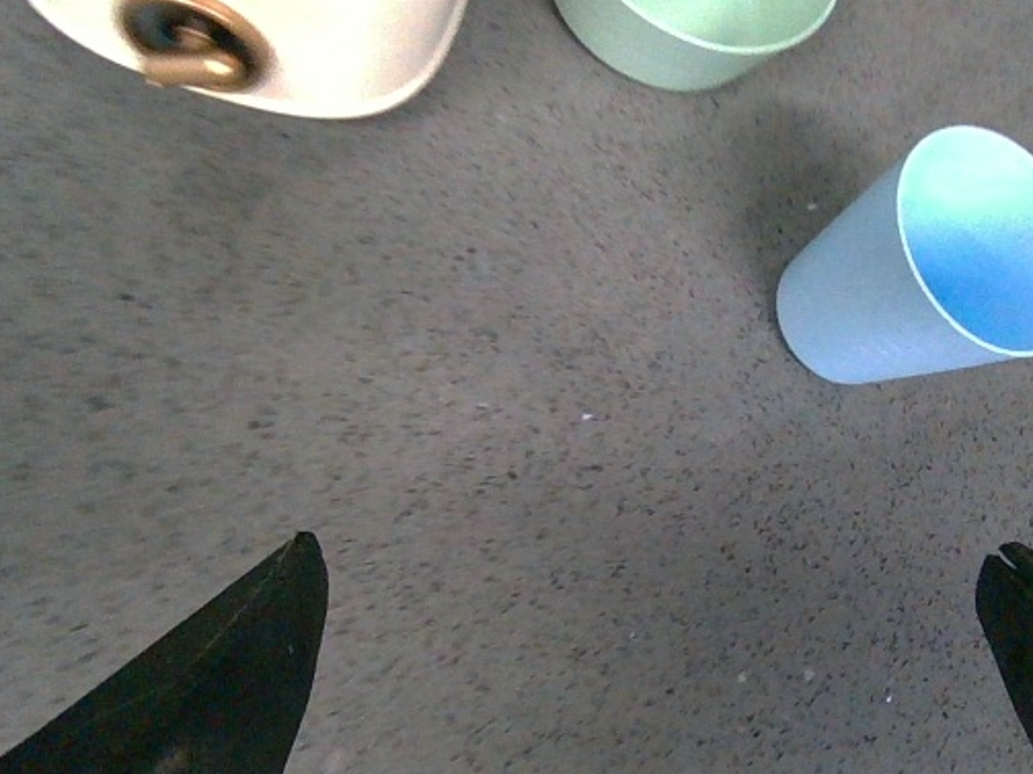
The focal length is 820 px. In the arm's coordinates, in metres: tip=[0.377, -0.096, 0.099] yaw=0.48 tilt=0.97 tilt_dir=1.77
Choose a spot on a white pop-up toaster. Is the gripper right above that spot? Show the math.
White pop-up toaster: pixel (288, 3)
Where the gripper would land: (387, 659)
Offset right in the picture ≈ -0.056 m
Offset up in the picture ≈ 0.148 m
Picture right, in the arm's axes = (cos(yaw), sin(yaw)) = (cos(0.48), sin(0.48)) = (0.887, 0.462)
Picture up, in the arm's axes = (-sin(yaw), cos(yaw)) = (-0.462, 0.887)
Move = offset right × picture right + offset up × picture up = -0.056 × (0.887, 0.462) + 0.148 × (-0.462, 0.887) = (-0.118, 0.105) m
Target = tip + move = (0.377, -0.096) + (-0.118, 0.105) = (0.259, 0.009) m
Length of the move = √((-0.118)² + 0.105²) = 0.158 m
Lined up (within 0.02 m)? 0.158 ≥ 0.02, so no
